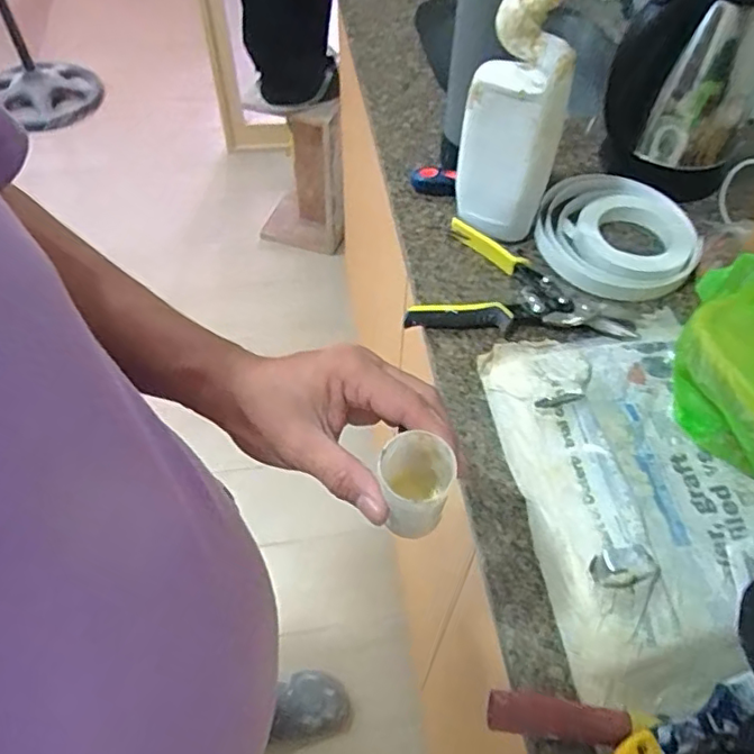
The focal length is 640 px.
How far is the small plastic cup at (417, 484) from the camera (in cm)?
35.1
